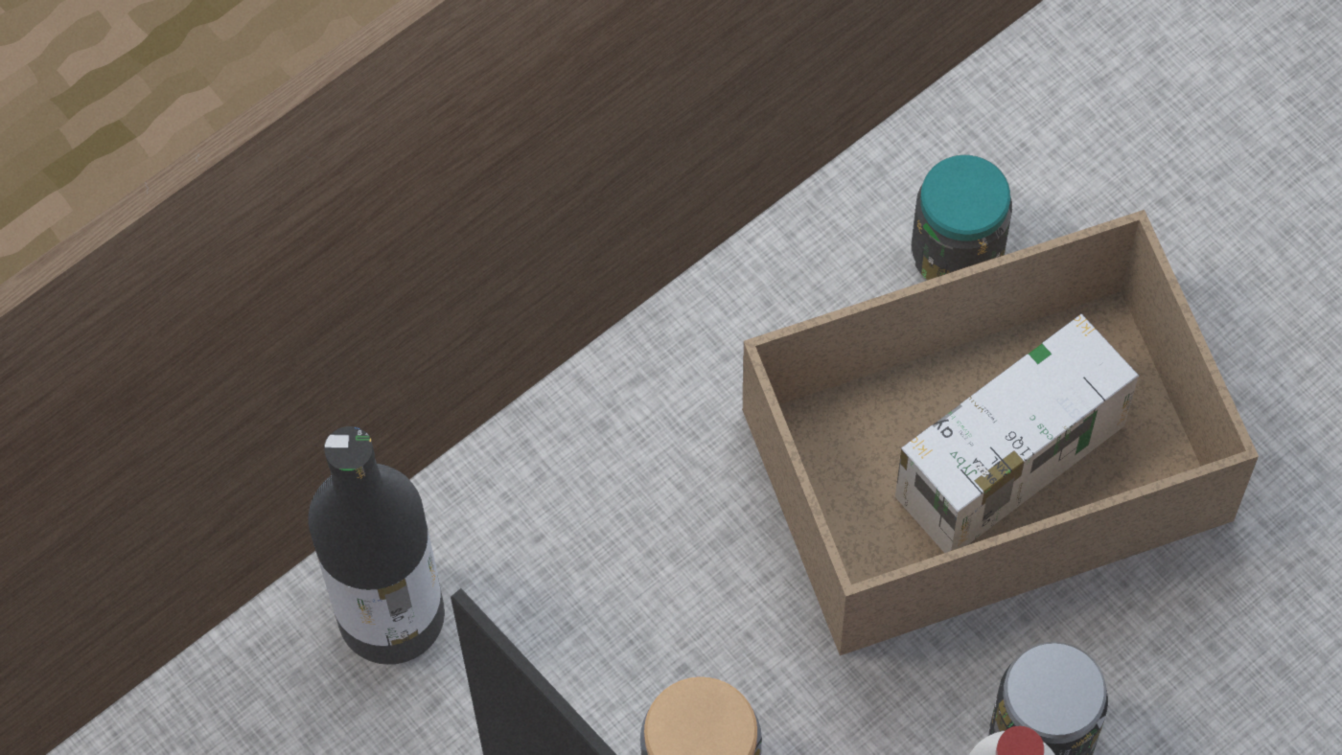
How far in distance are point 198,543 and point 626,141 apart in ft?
1.59

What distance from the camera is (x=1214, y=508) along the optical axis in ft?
7.72

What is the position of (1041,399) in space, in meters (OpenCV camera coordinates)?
(0.257, 0.015, 2.335)

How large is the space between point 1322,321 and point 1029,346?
21.6 centimetres

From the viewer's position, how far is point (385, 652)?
2337 millimetres

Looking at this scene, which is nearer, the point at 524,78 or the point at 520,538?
the point at 520,538

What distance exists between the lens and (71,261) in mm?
2289

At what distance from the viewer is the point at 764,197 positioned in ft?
10.11

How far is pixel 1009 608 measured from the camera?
2371 mm

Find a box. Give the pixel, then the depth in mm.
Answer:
[1015, 435], 2324 mm

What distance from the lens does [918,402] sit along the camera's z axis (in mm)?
2433

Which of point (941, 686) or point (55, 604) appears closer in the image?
point (941, 686)

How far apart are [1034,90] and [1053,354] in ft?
0.91

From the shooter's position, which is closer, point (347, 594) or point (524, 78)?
point (347, 594)

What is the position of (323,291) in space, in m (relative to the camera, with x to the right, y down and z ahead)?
(-0.268, -0.066, 2.589)

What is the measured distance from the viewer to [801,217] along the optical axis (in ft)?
8.20

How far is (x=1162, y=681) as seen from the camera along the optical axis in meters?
2.35

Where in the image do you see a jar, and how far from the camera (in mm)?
[960, 216], 2390 mm

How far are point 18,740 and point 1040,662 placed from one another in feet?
3.30
